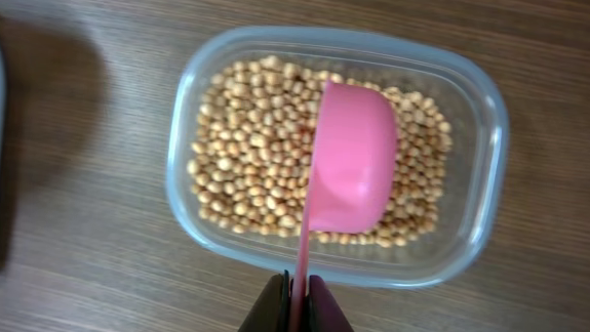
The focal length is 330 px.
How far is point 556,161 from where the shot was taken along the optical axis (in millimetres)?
217

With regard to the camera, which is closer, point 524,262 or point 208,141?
point 208,141

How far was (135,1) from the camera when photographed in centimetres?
24.1

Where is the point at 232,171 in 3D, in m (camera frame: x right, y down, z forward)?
(-0.033, 0.003, 0.178)

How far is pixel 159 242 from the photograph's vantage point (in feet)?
0.800

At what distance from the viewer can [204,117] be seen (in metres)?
0.170

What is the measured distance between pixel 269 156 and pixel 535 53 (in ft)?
0.620

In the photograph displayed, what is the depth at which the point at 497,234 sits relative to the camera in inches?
8.72

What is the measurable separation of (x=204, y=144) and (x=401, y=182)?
115 millimetres

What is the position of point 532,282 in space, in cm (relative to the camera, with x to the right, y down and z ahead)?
(16.0, 7.9, 22.0)

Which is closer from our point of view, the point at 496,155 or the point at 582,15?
the point at 496,155

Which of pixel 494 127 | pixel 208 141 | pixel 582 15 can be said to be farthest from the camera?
pixel 582 15

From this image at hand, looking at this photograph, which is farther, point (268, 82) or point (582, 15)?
point (582, 15)

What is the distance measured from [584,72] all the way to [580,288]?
0.143 meters

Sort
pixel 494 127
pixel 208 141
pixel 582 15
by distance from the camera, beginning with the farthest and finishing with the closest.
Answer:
1. pixel 582 15
2. pixel 208 141
3. pixel 494 127

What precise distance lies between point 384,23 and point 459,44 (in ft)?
0.170

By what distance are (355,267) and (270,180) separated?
0.207 feet

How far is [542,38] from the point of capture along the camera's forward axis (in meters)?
0.216

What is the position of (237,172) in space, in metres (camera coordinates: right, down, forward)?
(-0.031, 0.004, 0.178)

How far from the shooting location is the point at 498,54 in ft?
0.718

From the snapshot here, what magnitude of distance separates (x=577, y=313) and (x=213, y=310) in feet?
0.817

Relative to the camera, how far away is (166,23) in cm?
23.9

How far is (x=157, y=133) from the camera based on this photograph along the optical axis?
9.53 inches
